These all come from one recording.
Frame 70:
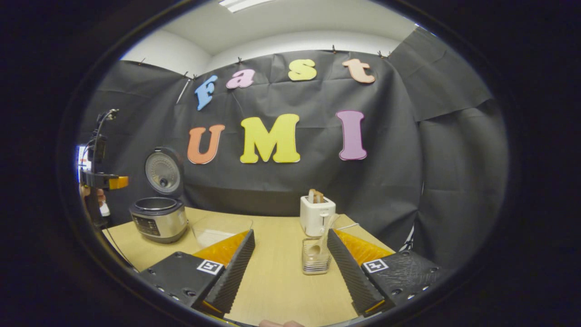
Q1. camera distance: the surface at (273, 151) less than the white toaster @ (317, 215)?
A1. Nope.

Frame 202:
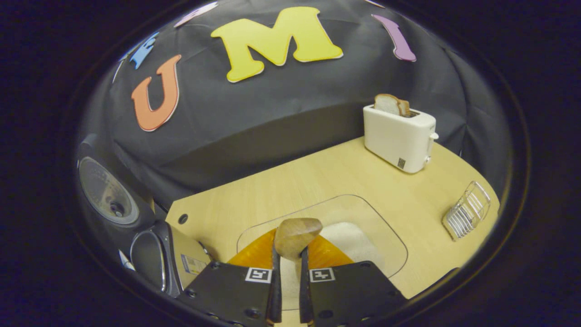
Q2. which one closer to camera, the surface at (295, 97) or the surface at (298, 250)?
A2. The surface at (298, 250) is the nearer one.

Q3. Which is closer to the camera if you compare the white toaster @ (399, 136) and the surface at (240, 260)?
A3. Closer: the surface at (240, 260)

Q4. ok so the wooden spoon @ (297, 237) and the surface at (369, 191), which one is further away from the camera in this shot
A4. The surface at (369, 191) is farther.

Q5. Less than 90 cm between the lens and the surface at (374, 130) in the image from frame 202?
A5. Yep.

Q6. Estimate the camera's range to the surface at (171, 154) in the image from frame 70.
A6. Close to 45.9 cm.

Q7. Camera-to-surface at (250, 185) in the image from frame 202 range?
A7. 49.1 cm.

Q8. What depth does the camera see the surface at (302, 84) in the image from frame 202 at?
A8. Roughly 36.3 cm from the viewpoint.

